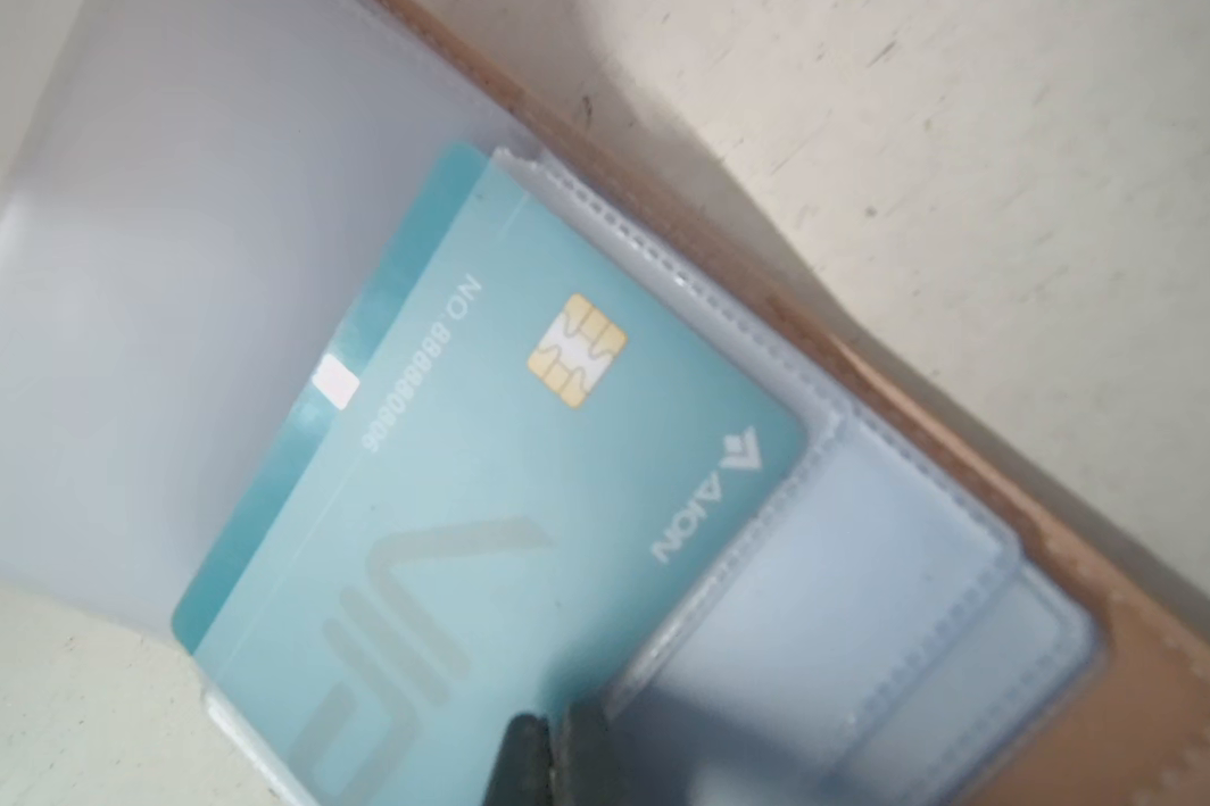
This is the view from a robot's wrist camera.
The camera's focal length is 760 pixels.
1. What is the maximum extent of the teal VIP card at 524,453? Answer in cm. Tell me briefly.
Tip to tip, the teal VIP card at 524,453 measures about 7.2cm.
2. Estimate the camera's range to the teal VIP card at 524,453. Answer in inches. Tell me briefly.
Along the camera's viewing axis, the teal VIP card at 524,453 is 3.4in out.
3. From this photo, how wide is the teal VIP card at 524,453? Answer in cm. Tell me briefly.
The teal VIP card at 524,453 has a width of 4.8cm.
